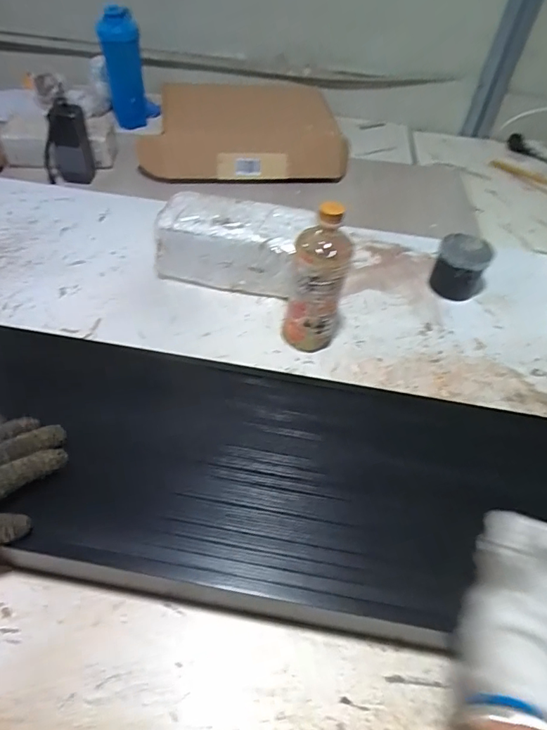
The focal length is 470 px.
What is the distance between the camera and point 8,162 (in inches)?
40.01

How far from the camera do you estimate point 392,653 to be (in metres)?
0.420

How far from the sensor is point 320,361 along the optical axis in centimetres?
66.2

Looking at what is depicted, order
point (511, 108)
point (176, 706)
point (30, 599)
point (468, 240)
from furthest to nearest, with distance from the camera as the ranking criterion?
1. point (511, 108)
2. point (468, 240)
3. point (30, 599)
4. point (176, 706)

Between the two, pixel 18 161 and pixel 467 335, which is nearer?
pixel 467 335

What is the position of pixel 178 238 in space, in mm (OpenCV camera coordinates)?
(-140, -186, 692)

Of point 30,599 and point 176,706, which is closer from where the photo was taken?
point 176,706

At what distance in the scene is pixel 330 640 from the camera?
42.2 cm

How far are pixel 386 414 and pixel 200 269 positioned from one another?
0.370 metres

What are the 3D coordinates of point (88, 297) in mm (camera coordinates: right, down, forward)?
(-283, -104, 722)

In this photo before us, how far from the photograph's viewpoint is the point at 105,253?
2.628 ft

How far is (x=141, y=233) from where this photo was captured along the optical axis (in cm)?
82.5

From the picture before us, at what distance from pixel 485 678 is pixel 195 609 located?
0.244 metres

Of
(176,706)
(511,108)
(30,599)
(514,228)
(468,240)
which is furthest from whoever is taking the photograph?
(511,108)

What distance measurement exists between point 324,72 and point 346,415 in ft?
3.265

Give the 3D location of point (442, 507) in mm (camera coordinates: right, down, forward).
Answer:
(164, 138, 456)

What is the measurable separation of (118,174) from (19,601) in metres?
0.885

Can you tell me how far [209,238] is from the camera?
67.8cm

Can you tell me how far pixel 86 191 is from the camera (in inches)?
37.38

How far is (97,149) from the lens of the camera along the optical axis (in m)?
0.989

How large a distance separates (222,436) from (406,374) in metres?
0.298

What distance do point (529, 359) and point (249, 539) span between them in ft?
1.668
